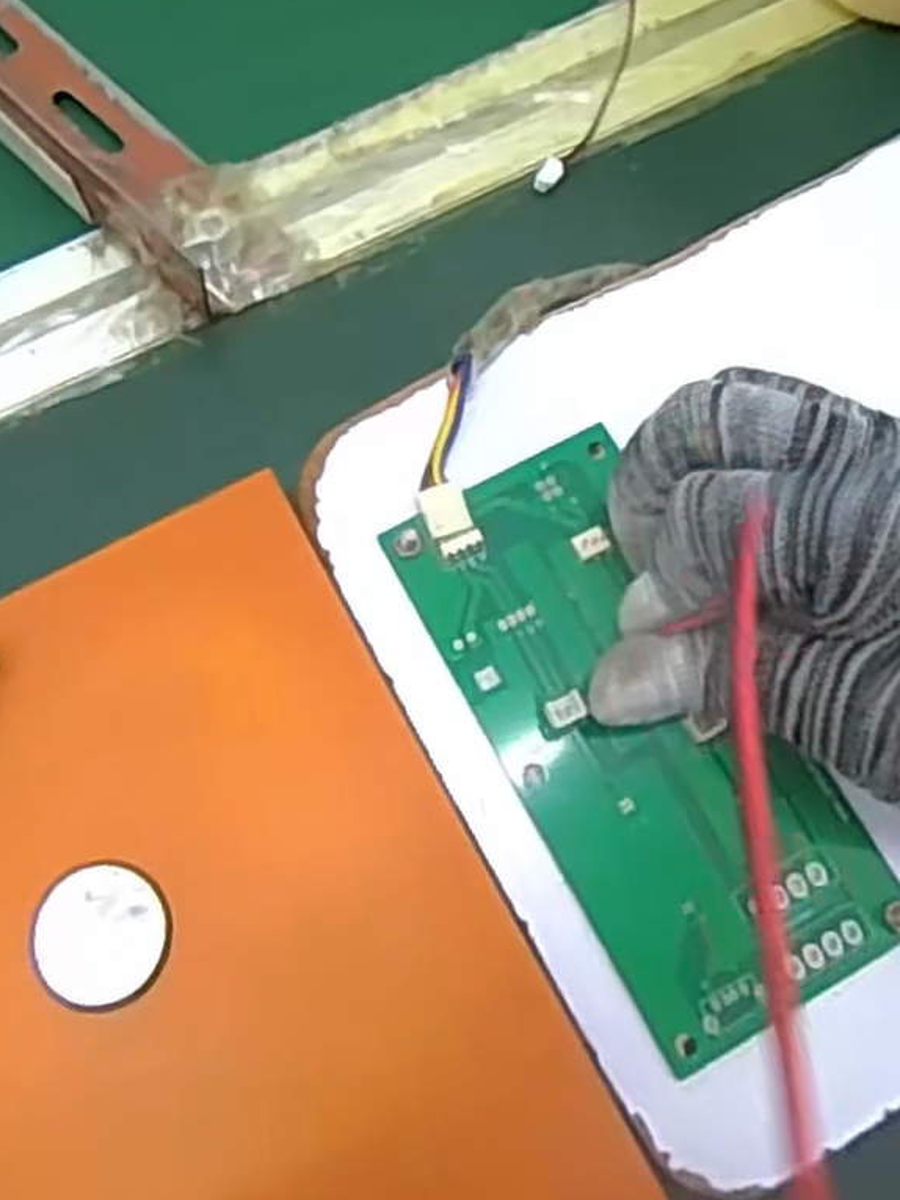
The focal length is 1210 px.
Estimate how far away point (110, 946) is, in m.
0.258
